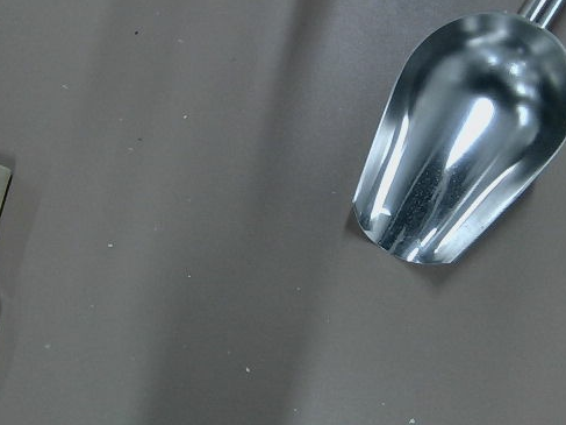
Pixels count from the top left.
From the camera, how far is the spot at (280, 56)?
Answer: approx. 35.3 centimeters
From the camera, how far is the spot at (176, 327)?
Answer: approx. 34.0 centimeters
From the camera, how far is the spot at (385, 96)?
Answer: approx. 34.4 centimeters
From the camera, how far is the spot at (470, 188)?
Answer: approx. 30.9 centimeters
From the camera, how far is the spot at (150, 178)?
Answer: approx. 35.1 centimeters
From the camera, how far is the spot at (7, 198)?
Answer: approx. 35.8 centimeters
